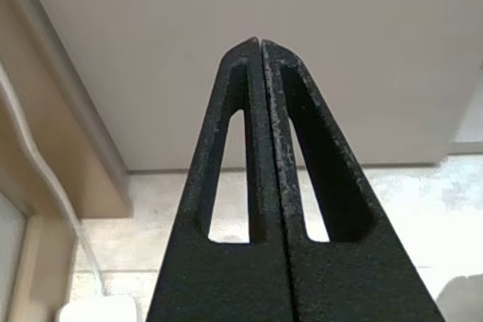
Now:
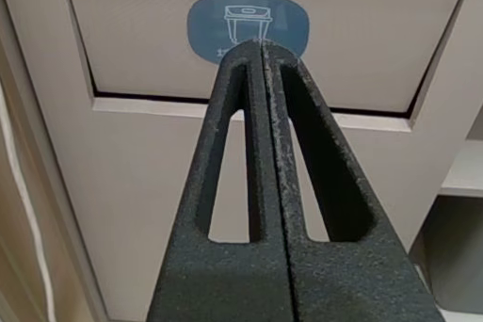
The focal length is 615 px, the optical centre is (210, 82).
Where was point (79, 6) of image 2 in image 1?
out of view
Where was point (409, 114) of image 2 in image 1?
out of view
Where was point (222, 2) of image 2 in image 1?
out of view
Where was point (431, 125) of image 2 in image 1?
out of view
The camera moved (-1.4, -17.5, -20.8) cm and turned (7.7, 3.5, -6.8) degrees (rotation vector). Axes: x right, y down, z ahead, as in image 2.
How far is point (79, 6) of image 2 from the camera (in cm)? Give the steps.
Match in image 1: out of view, so can't triangulate
Depth ≈ 49.3 cm
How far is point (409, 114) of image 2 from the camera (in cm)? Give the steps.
Match in image 1: out of view, so can't triangulate
Depth ≈ 57.1 cm
